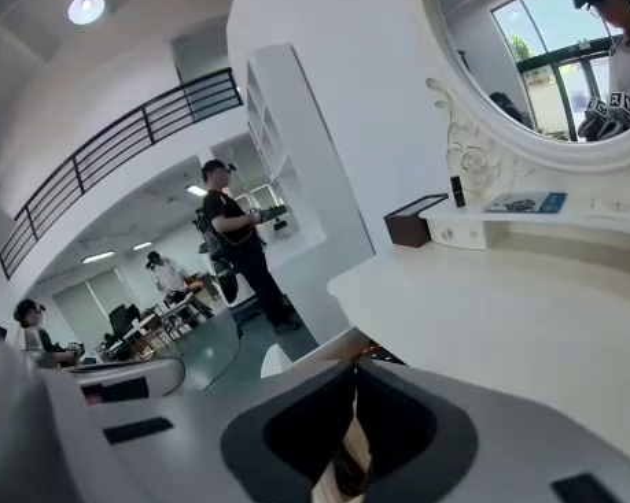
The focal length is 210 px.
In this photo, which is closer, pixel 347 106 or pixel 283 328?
pixel 347 106

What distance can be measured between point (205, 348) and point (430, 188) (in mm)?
2859

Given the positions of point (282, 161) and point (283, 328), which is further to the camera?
point (283, 328)

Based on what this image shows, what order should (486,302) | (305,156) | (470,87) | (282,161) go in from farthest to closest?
(282,161)
(305,156)
(470,87)
(486,302)

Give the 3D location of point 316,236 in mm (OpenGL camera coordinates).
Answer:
(7, 96, -1330)

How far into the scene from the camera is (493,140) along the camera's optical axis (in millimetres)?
310

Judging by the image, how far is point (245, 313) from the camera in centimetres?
251.0

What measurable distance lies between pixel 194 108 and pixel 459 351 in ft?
13.701

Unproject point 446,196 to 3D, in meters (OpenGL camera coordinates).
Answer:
(0.376, 0.166, -0.514)

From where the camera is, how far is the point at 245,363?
1.729m

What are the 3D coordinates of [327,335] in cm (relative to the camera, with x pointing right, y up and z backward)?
(6.6, -52.8, -125.5)

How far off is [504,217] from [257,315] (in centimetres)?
264.6

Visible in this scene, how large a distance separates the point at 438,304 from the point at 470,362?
0.127 meters

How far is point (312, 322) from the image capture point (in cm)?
121.8

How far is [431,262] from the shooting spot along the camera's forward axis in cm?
42.6

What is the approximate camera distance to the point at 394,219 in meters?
0.573

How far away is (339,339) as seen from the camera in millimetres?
440

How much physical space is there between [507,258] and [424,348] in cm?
25.6

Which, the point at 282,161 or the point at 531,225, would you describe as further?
the point at 282,161

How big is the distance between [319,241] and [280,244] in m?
0.607

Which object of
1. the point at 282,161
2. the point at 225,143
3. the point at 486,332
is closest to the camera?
the point at 486,332

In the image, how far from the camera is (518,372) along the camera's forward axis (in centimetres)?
13.5

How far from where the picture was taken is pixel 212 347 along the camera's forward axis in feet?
7.603
